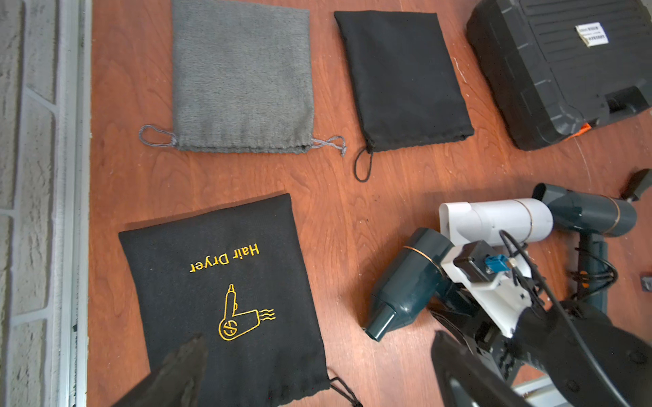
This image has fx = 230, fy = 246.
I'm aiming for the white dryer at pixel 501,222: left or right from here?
Right.
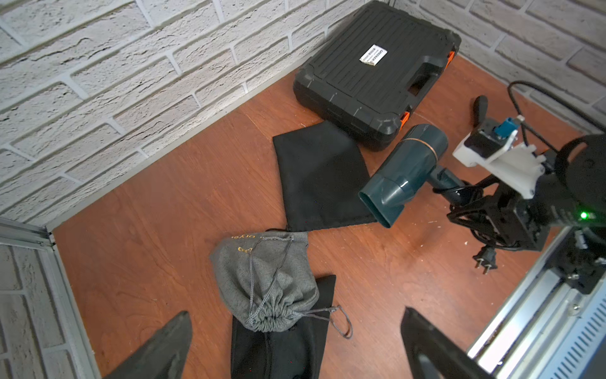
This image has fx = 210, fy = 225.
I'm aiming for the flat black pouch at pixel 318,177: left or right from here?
Right.
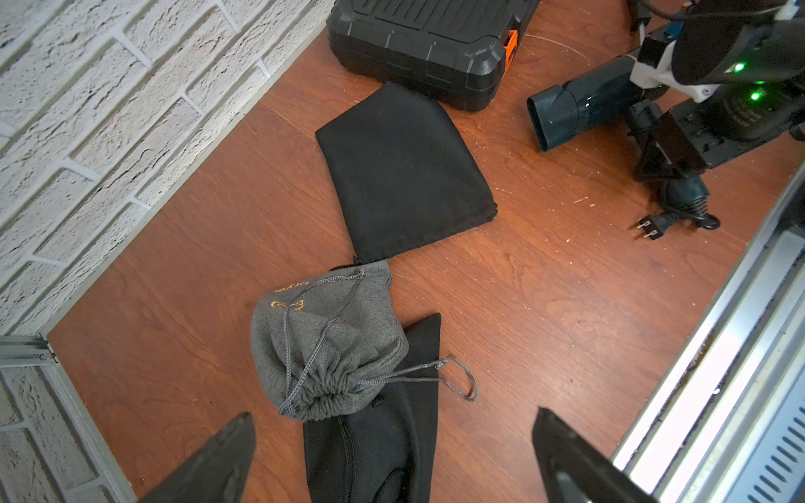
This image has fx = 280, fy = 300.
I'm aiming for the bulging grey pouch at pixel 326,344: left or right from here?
Left.
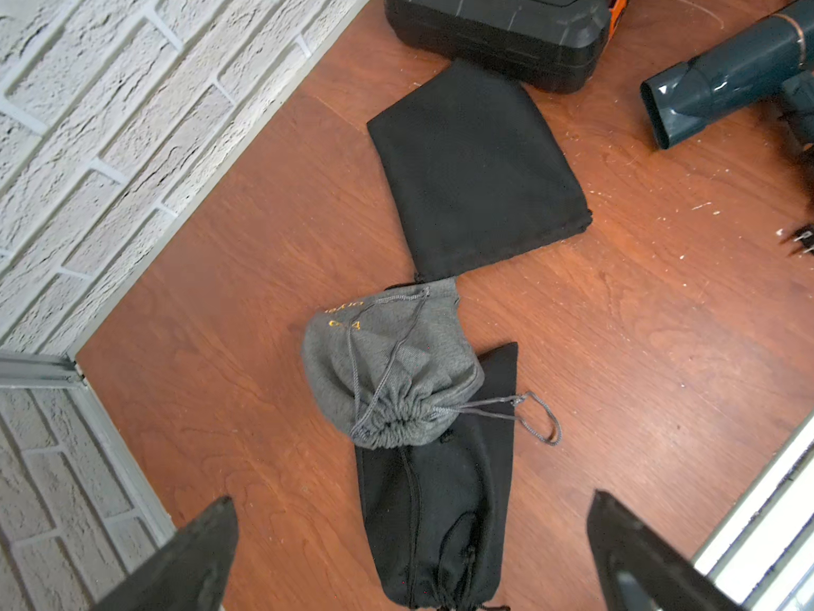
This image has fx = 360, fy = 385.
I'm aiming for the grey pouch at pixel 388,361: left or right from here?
Left.
